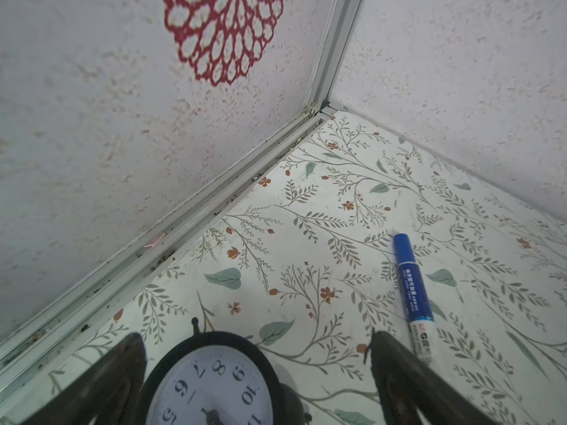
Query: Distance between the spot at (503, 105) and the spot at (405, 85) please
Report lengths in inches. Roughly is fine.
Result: About 5 in
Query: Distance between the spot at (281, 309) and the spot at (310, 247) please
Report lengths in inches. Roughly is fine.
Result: About 3 in
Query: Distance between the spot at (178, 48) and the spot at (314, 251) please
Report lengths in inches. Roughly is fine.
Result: About 8 in
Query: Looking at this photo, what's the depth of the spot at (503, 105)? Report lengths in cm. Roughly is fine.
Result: About 36 cm
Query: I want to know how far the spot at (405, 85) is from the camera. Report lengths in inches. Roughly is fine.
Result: About 16 in
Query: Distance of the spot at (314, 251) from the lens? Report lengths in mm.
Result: About 251 mm
